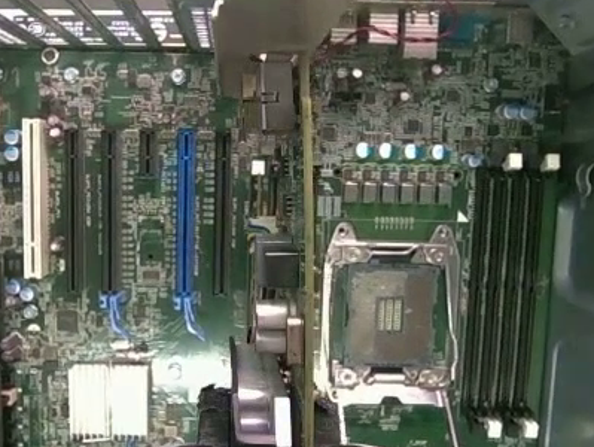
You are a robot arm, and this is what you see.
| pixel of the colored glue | no colored glue visible |
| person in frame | no |
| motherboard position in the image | column 145, row 234 |
